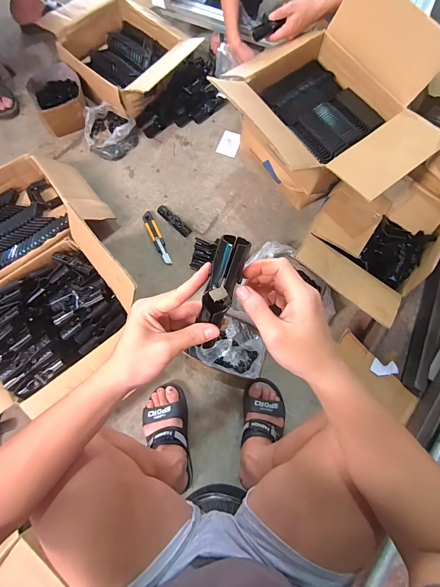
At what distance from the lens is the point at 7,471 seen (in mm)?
306

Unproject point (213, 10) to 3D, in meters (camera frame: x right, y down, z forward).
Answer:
(-0.024, -0.999, 1.058)

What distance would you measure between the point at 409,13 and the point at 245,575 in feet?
3.545

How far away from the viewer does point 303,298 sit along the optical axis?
0.298m

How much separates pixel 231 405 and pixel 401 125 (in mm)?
781

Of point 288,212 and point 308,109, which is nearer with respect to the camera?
point 308,109

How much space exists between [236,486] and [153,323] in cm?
61.0

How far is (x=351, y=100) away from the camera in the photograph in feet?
2.690

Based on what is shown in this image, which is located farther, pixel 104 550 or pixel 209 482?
pixel 209 482

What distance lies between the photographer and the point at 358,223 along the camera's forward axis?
777 millimetres

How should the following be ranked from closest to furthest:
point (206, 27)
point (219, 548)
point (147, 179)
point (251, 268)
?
point (251, 268), point (219, 548), point (147, 179), point (206, 27)

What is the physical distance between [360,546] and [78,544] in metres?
0.360

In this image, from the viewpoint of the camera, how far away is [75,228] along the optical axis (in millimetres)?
711

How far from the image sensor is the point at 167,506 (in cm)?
48.7

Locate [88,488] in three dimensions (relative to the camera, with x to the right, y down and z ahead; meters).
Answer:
(-0.164, 0.242, 0.373)

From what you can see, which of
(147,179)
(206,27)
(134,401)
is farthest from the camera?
(206,27)

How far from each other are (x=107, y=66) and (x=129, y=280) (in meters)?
0.886

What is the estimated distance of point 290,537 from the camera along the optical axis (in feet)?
1.403

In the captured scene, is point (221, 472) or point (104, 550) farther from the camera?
point (221, 472)

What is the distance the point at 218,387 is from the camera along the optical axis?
809 mm

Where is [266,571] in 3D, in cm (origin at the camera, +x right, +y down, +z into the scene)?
(5.8, 35.0, 37.7)

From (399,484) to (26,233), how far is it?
39.09 inches

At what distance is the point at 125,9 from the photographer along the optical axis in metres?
1.046
